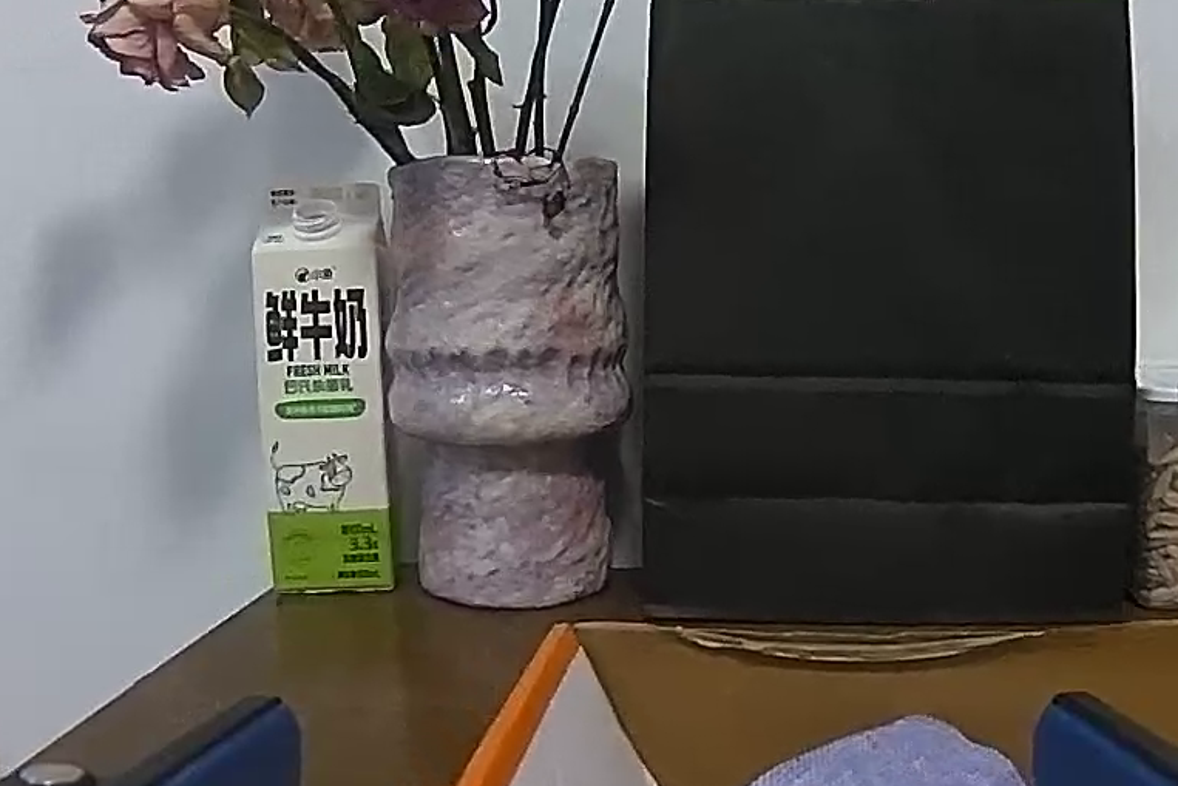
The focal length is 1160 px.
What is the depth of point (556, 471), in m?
0.623
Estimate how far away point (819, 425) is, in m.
0.592
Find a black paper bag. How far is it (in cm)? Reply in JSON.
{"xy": [888, 190], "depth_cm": 57.5}
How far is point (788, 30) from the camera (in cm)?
57.5
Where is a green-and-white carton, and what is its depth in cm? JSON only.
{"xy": [312, 267], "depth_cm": 62.9}
